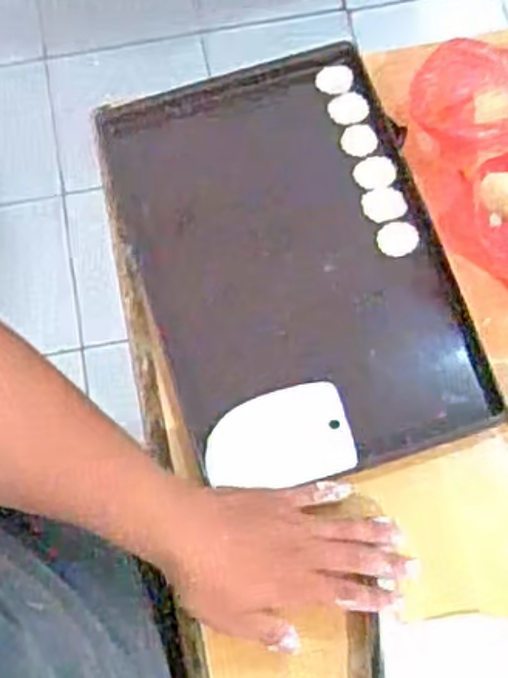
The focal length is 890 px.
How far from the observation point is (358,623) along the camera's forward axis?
64.2 centimetres

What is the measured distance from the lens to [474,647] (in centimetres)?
64.4

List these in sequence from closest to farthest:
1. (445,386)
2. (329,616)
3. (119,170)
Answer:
1. (329,616)
2. (445,386)
3. (119,170)

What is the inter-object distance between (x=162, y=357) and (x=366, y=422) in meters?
0.17

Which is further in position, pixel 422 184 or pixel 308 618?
pixel 422 184

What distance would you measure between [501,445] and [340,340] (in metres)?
0.15

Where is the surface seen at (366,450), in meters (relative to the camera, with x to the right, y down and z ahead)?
(0.088, 0.087, 0.689)

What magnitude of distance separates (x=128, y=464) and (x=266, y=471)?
0.17 metres

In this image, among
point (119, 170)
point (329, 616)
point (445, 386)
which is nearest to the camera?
point (329, 616)

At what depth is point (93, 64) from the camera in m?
1.85

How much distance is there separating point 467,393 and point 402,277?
114 millimetres

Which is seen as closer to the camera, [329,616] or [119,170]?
[329,616]

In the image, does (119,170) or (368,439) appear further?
(119,170)

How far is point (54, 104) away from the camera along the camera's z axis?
186.5cm

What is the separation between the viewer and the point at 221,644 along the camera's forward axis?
65.9cm

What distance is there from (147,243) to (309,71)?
0.722 feet

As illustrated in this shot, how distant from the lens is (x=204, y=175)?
2.603 ft

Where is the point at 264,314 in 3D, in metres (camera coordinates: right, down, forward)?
(0.009, -0.020, 0.746)

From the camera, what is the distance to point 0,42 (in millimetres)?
1958

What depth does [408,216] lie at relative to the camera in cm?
76.5

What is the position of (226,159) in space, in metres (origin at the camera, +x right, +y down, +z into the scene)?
(-0.024, -0.157, 0.798)

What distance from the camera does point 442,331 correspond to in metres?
0.73
